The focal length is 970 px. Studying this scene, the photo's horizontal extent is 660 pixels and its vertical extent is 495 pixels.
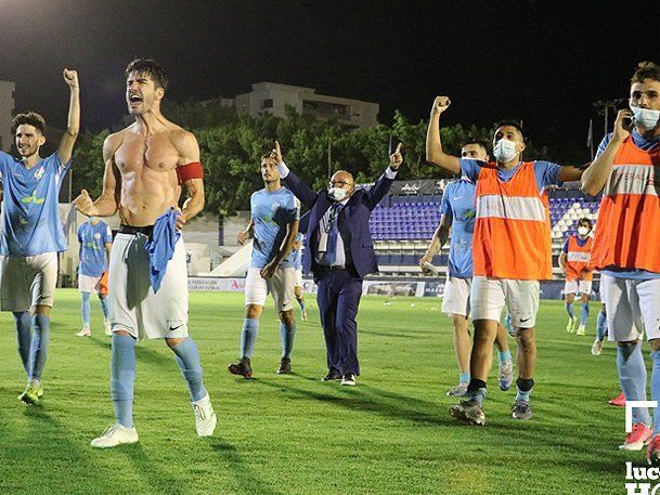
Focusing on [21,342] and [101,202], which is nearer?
[101,202]

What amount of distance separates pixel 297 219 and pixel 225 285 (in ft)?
122

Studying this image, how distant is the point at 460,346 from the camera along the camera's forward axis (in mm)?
9244

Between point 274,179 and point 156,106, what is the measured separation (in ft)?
13.9

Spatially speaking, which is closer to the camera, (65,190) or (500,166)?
(500,166)

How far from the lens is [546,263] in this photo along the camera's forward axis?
7.37 meters

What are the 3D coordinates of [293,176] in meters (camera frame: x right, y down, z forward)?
(-0.39, -0.76, 10.29)

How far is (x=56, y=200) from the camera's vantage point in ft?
27.0

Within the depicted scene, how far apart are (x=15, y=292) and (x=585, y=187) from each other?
472 cm

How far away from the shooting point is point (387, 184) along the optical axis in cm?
964

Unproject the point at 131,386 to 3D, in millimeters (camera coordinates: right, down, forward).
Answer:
(-1291, 904, 6243)

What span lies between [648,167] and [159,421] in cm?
381

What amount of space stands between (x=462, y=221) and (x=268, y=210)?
97.7 inches

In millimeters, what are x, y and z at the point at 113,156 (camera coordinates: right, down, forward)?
(-1456, -612, 6438)

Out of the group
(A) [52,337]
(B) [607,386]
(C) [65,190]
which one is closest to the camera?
(B) [607,386]

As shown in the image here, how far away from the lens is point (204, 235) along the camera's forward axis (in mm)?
73377

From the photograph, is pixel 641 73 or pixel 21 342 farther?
pixel 21 342

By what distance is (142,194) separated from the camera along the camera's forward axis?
6.26 m

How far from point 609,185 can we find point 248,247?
5310 centimetres

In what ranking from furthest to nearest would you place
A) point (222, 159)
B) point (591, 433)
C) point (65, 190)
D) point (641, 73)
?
point (222, 159) → point (65, 190) → point (591, 433) → point (641, 73)

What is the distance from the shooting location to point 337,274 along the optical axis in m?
10.3

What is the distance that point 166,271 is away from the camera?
6.13 m

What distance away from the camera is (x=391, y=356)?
13.4 m
